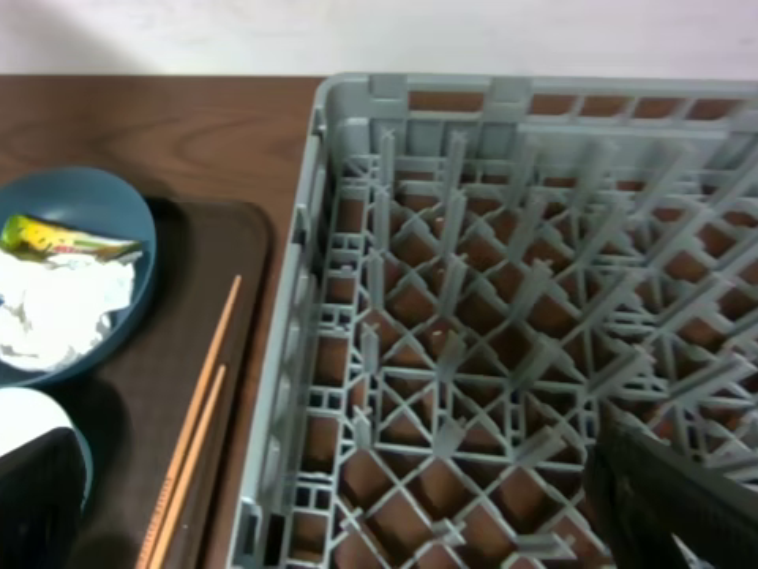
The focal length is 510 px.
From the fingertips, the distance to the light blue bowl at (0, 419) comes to 37 cm.
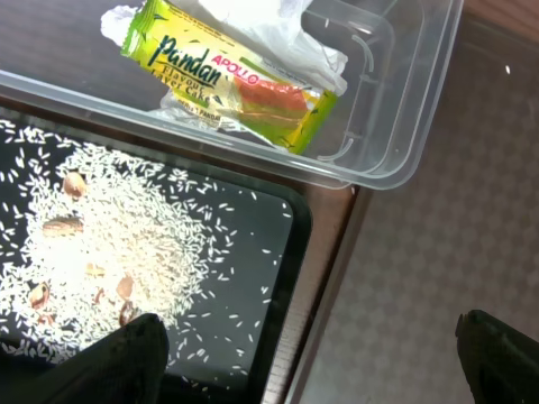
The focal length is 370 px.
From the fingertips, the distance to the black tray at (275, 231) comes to 20 cm.
